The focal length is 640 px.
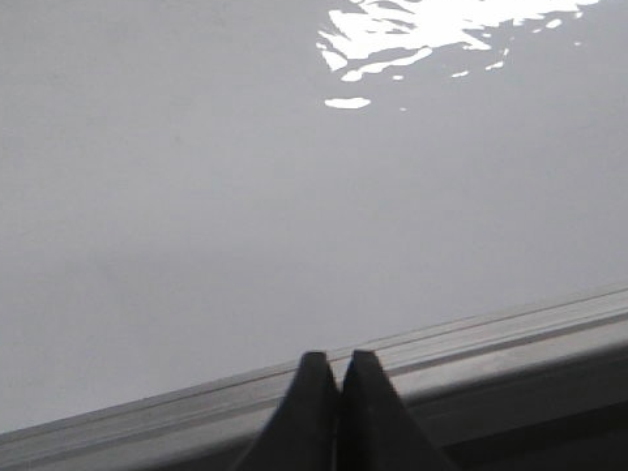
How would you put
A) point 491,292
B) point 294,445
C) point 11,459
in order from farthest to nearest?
1. point 491,292
2. point 11,459
3. point 294,445

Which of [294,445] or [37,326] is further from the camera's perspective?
[37,326]

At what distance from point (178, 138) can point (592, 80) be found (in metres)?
0.131

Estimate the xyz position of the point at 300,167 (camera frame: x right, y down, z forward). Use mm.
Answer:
(-4, -21, 197)

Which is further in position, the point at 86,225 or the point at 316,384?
the point at 86,225

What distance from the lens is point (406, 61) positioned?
20.4 cm

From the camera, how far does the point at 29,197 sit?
19.9 cm

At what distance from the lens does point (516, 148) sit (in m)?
0.194

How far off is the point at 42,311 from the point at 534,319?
0.139 metres

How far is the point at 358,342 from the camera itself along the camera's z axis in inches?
7.10

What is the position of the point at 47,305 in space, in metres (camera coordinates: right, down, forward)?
(-0.076, 0.020, 0.190)

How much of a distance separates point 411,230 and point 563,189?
4.7 centimetres

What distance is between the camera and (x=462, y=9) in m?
0.209

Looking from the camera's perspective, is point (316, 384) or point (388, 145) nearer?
point (316, 384)

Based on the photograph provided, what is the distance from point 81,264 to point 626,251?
159mm

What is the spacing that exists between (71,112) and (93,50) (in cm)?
2.3

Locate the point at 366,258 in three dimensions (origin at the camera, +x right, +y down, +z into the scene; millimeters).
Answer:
(15, 7, 189)

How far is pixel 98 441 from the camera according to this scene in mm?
160

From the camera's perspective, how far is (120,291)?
19.0cm

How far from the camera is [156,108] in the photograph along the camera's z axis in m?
0.206

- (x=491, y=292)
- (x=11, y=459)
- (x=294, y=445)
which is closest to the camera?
(x=294, y=445)

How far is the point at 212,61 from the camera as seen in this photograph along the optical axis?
8.19 inches

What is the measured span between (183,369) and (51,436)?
36 millimetres
